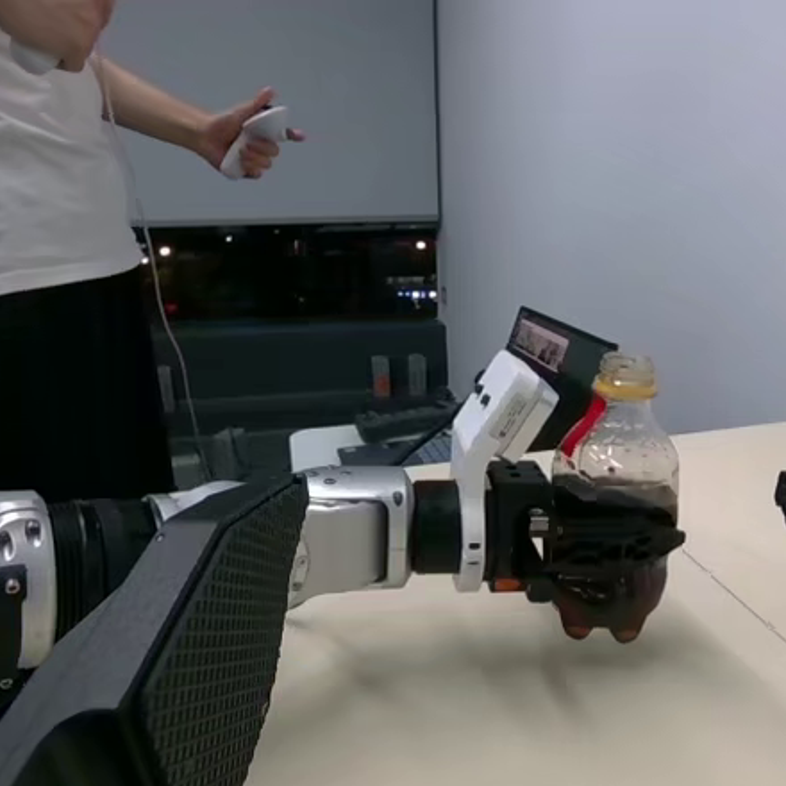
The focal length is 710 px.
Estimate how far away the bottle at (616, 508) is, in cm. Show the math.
Physical size ≈ 14.8 cm
Opposite edges: (614, 636), (620, 354)
Size in pixels = sqrt((620 - 614)^2 + (636 - 354)^2) = 282 px
Depth = focal length * physical size / size in pixels = 710 * 14.8 / 282 = 37.3 cm
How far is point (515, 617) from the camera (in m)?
0.416
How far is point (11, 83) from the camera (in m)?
0.796
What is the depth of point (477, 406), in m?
0.345
